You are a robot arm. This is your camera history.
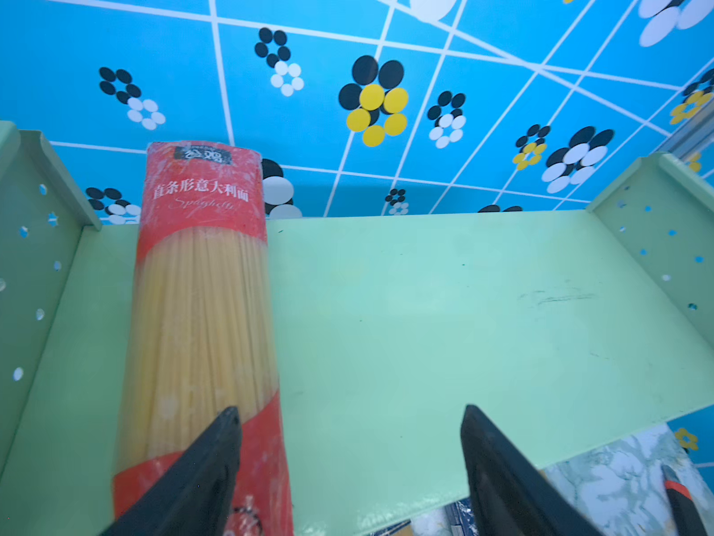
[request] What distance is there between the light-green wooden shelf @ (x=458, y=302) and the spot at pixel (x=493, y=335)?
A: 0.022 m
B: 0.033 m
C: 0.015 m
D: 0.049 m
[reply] B
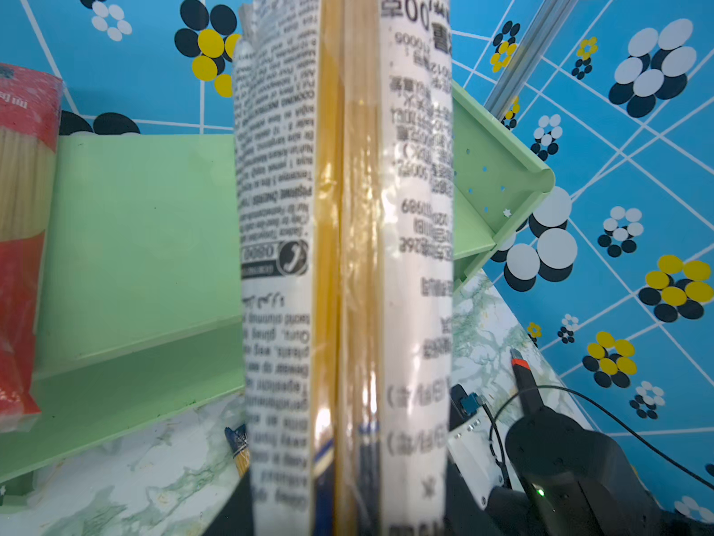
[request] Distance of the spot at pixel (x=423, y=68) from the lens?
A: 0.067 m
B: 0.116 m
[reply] A
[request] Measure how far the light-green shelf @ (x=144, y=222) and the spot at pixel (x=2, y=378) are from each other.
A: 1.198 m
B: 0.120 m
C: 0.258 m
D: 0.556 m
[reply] B
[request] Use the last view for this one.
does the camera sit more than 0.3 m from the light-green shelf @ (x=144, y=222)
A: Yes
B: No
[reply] B
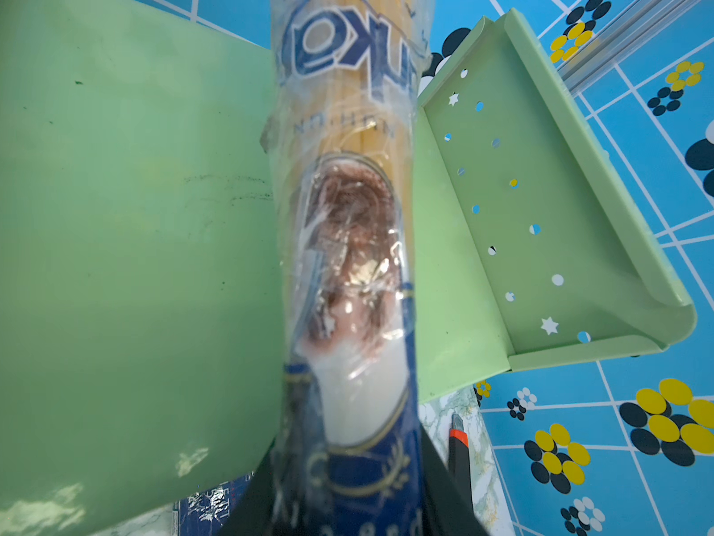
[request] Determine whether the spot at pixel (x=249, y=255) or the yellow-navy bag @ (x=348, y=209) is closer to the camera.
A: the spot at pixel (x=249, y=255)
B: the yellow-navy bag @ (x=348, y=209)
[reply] B
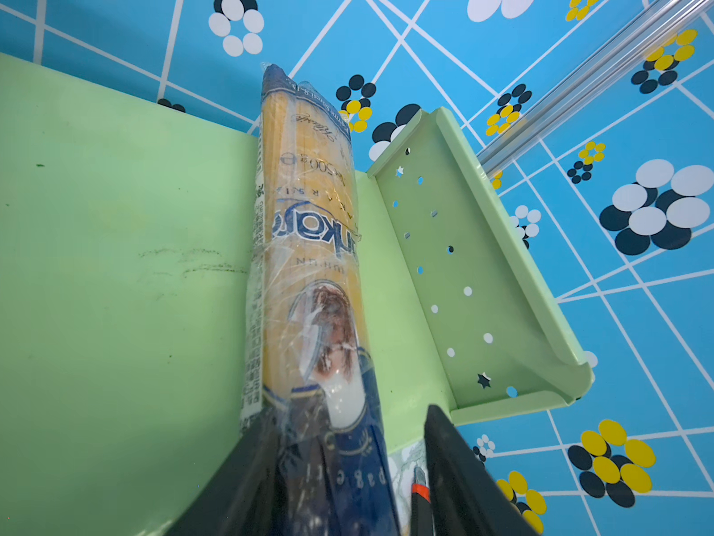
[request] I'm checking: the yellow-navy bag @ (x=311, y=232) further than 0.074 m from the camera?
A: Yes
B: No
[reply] A
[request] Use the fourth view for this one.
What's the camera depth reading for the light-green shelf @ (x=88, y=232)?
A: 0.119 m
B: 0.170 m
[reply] A
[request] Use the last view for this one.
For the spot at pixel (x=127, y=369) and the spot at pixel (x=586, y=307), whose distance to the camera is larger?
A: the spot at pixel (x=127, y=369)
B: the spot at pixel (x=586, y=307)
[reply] B
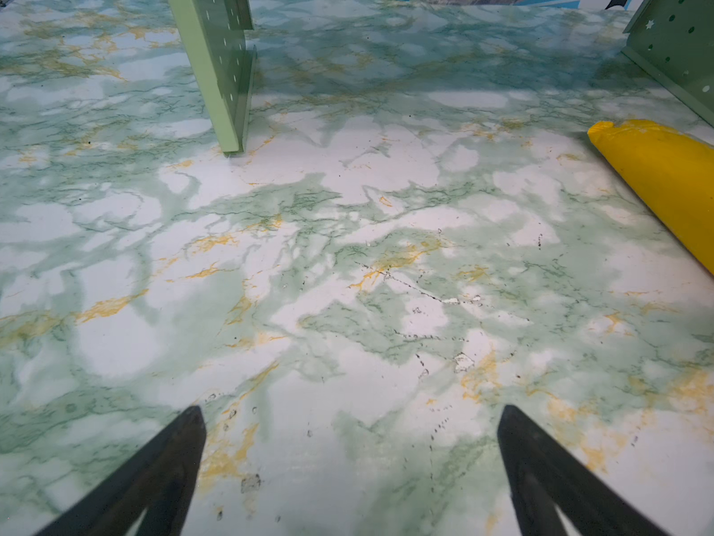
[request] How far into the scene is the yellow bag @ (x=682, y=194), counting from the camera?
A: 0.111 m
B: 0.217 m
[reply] B
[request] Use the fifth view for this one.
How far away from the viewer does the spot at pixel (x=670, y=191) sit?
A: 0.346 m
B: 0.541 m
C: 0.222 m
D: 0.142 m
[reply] C
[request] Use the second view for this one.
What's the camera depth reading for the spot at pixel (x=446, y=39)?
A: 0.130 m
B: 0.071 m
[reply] B
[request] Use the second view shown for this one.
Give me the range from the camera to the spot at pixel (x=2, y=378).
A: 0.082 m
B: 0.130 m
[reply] B
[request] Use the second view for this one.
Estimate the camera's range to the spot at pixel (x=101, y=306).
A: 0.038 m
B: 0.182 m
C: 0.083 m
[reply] B
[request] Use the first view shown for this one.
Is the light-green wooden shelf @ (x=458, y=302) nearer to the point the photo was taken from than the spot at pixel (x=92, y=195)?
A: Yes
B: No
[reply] A
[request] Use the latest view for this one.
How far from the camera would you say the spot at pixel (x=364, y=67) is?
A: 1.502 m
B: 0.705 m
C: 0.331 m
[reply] C
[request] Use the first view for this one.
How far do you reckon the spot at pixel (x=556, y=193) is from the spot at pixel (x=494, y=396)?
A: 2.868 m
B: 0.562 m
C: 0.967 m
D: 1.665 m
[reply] B
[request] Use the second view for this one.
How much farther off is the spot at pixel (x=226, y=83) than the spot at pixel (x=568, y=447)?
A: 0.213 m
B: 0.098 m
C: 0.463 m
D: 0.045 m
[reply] A
